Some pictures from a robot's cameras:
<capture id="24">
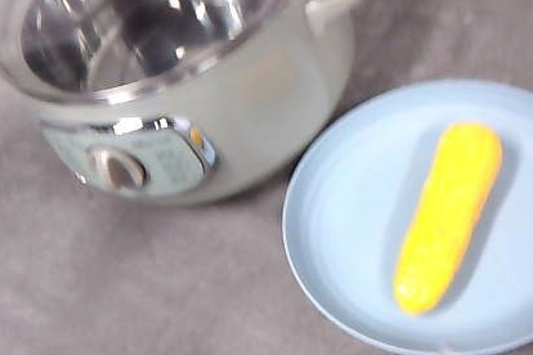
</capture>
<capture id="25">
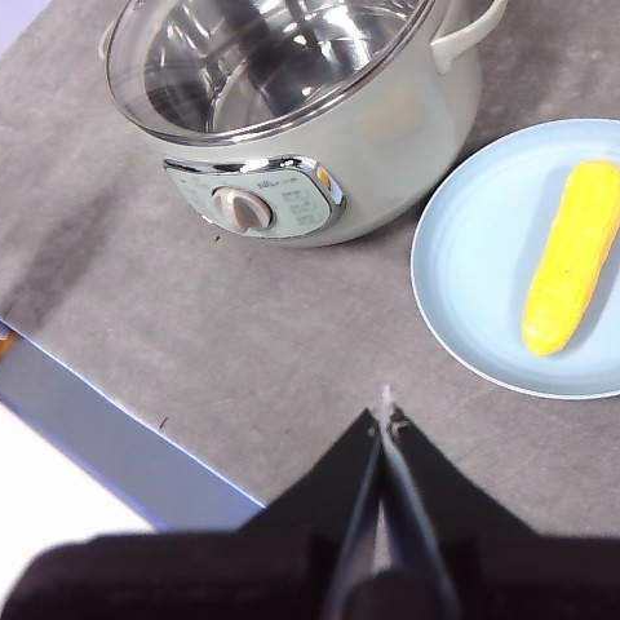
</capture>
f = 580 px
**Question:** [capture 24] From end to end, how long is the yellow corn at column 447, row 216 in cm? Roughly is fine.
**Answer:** Roughly 13 cm at its longest.

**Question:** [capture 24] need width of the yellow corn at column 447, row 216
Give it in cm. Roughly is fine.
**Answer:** It's about 4 cm across.

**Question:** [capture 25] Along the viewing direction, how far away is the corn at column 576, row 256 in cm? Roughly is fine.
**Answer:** It's about 35 cm away.

